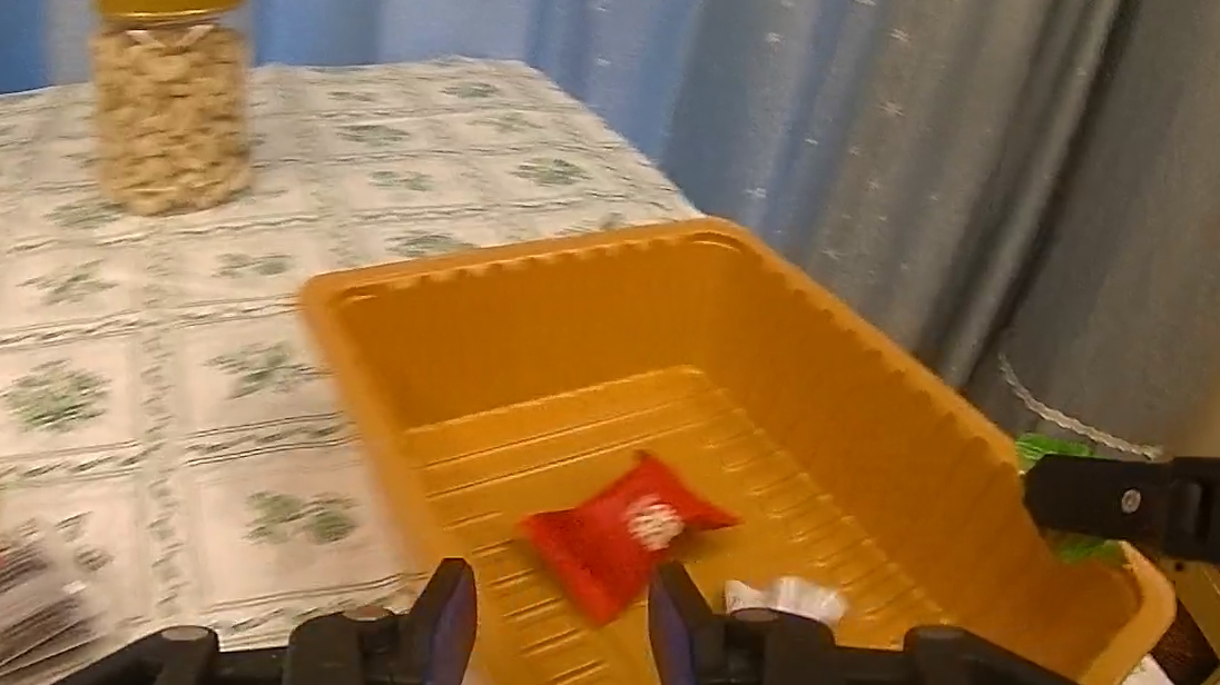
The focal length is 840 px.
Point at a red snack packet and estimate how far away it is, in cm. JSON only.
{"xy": [627, 526], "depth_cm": 28.0}
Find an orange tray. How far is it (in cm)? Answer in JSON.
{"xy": [955, 430], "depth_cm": 29.1}
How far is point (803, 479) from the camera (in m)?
0.348
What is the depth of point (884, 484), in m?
0.317
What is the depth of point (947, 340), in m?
1.330
